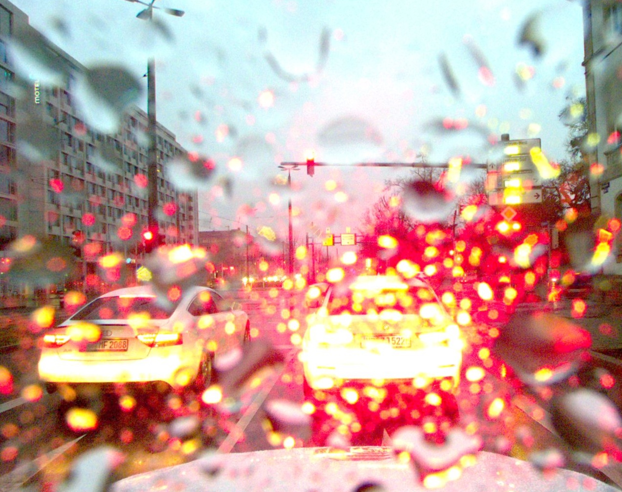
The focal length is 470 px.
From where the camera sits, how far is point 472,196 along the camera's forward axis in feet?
53.4

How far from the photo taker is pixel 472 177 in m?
16.3

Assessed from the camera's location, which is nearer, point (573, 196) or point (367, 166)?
point (367, 166)

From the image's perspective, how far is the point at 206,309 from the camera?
6.02 m

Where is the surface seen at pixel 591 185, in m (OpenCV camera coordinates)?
(9.18, -1.95, 14.87)

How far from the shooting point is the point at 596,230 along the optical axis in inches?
686

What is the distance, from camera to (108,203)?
255 ft

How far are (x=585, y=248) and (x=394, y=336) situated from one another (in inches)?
512

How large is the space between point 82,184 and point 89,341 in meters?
72.9

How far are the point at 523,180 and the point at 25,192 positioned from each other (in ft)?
206

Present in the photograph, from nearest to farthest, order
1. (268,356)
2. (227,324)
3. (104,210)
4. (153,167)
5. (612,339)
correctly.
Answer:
(268,356) < (227,324) < (612,339) < (153,167) < (104,210)

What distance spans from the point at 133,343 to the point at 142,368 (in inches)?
11.8

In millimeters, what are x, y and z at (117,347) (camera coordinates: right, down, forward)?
(-2086, 1105, 5284)

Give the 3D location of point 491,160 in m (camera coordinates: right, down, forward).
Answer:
(6.28, -2.90, 16.03)

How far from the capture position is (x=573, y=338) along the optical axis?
29.8ft

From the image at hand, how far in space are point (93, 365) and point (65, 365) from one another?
32cm

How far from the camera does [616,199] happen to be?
16225 millimetres

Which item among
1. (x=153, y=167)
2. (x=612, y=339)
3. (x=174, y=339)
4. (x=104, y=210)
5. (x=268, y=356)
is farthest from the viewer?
(x=104, y=210)

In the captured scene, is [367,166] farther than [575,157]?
No

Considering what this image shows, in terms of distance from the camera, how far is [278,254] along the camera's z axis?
4965 centimetres

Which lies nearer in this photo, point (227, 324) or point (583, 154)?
point (227, 324)

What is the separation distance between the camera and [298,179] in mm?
69157

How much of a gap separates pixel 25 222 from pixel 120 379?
65.6 m
